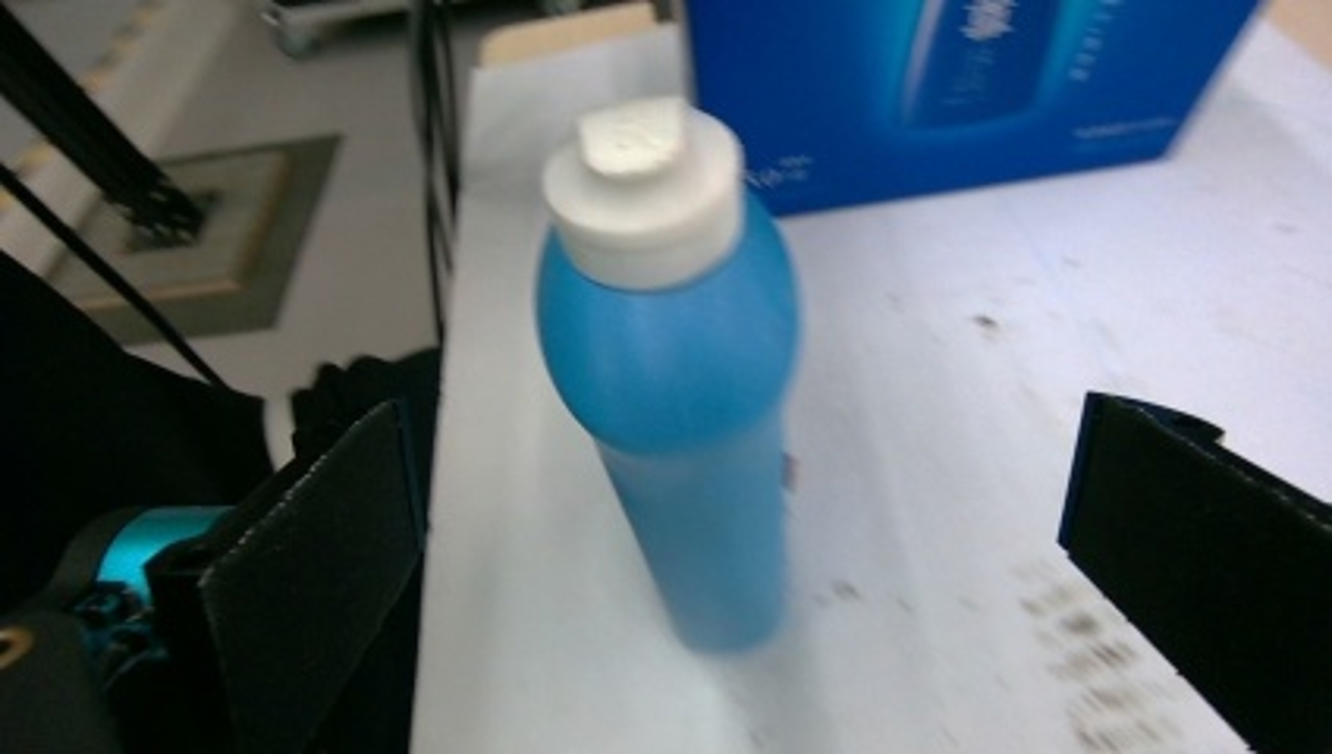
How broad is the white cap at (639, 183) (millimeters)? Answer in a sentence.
A gripper closing on the white cap at (639, 183) needs an opening of about 31 millimeters.
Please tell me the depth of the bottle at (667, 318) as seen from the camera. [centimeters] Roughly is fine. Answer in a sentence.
The bottle at (667, 318) appears at a camera distance of 11 centimeters.
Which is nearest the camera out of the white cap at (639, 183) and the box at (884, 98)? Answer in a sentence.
Out of the white cap at (639, 183) and the box at (884, 98), closest to the camera is the white cap.
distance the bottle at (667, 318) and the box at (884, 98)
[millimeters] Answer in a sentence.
From the bottle at (667, 318) to the box at (884, 98) it is 248 millimeters.
